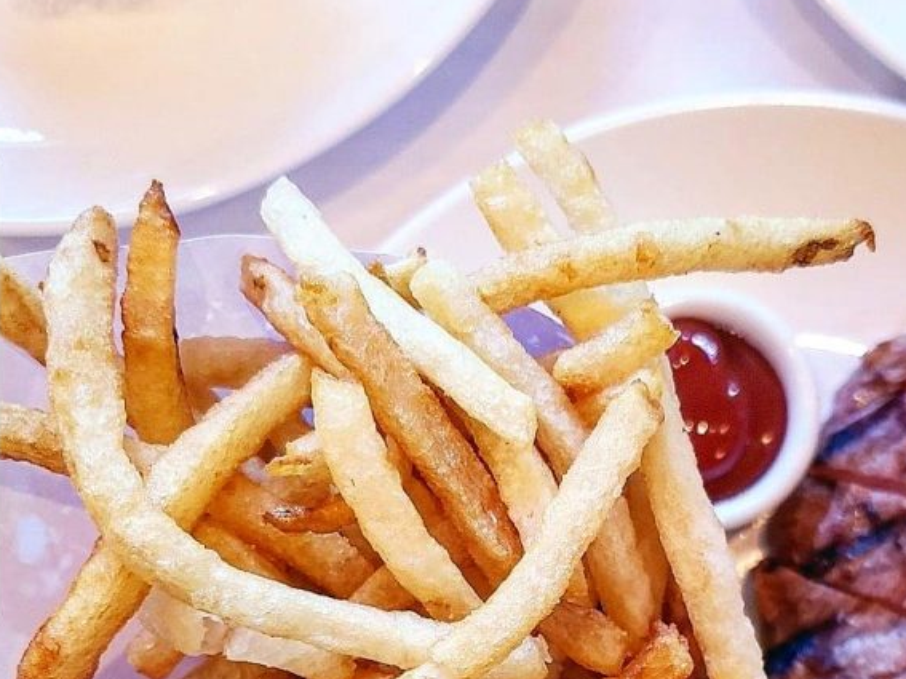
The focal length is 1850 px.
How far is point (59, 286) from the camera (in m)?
0.342
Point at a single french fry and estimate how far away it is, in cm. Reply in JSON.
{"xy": [667, 254], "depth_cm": 34.3}
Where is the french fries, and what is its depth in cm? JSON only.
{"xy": [403, 564], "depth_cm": 33.5}
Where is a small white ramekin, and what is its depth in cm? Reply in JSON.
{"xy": [790, 377], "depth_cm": 43.5}
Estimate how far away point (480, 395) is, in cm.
33.5
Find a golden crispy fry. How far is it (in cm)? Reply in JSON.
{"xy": [670, 441], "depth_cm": 35.0}
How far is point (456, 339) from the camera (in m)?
0.345
